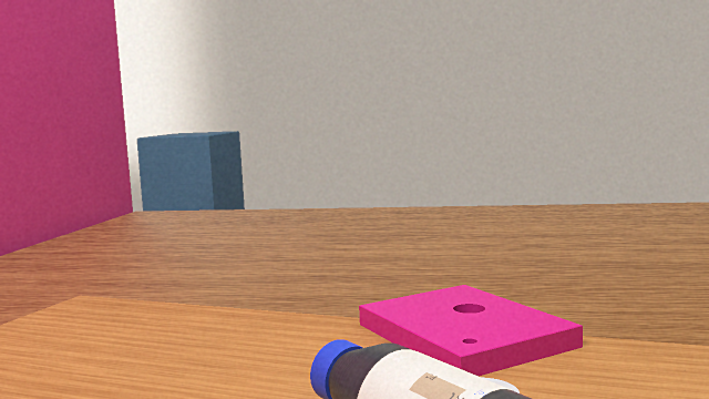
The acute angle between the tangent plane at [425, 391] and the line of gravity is 57 degrees.
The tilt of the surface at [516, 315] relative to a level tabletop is 0 degrees.
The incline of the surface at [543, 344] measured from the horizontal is 90 degrees.
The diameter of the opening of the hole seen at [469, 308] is 21 mm.
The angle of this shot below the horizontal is 8 degrees.
